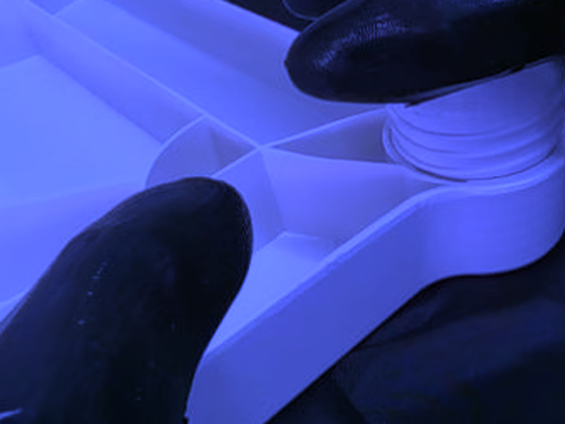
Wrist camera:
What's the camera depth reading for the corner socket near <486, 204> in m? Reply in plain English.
About 0.180m from the camera.
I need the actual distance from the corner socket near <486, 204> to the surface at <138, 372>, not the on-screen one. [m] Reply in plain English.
It's about 0.131m.
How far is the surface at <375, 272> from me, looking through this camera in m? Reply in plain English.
The camera is 0.179m from the surface at <375, 272>.
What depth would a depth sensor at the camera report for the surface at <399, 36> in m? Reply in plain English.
I'd say 0.136m.
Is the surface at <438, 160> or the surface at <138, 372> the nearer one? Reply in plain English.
The surface at <138, 372>, I think.
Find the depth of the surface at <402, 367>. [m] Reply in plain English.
It's roughly 0.175m from the lens.
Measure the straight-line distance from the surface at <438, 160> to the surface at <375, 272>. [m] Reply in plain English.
The distance is about 0.035m.
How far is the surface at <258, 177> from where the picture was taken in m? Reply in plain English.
It's 0.211m away.
